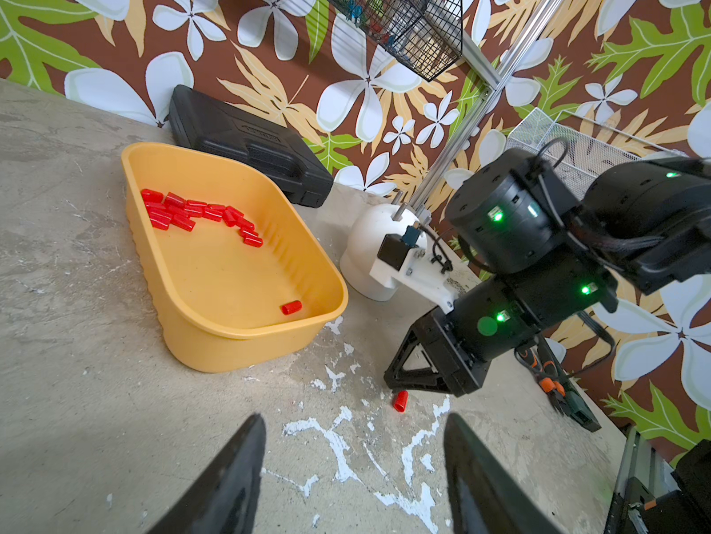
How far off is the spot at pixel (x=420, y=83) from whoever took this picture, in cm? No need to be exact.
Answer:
72 cm
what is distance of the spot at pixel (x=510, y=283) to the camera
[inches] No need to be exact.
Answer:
9 in
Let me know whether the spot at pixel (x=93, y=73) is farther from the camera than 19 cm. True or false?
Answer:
true
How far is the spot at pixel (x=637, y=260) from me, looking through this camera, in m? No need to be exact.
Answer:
0.18 m
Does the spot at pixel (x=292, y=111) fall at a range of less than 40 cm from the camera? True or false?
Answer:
false
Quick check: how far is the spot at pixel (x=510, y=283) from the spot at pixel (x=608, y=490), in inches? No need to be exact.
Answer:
16 in
